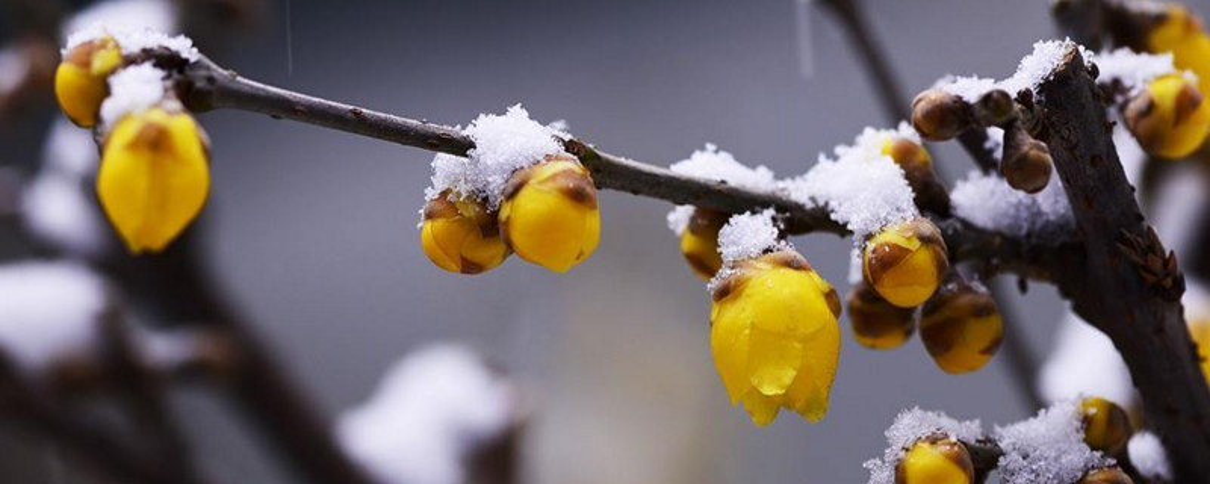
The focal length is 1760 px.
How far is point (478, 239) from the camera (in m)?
0.181
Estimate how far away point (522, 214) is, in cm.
17.2
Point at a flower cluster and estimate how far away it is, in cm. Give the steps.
Pixel: (136, 133)
Edges: (99, 27), (173, 239)
Size in the image = sqrt((173 - 99)**2 + (239 - 27)**2) = 225 px
Real size ~ 2.1 cm
Distance = focal length * real size / size in the image = 1760 * 2.1 / 225 = 16.4 cm
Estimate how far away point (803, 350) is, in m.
0.170
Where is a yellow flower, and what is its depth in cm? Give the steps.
Pixel: (776, 336)
Edges: (766, 256), (785, 407)
Size in the image = sqrt((785 - 766)**2 + (407 - 256)**2) = 152 px
Real size ~ 1.5 cm
Distance = focal length * real size / size in the image = 1760 * 1.5 / 152 = 17.4 cm
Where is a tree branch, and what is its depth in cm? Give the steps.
Pixel: (607, 167)
Edges: (153, 53), (1053, 257)
Size in the image = sqrt((1053 - 153)**2 + (257 - 53)**2) = 923 px
Real size ~ 9.8 cm
Distance = focal length * real size / size in the image = 1760 * 9.8 / 923 = 18.7 cm
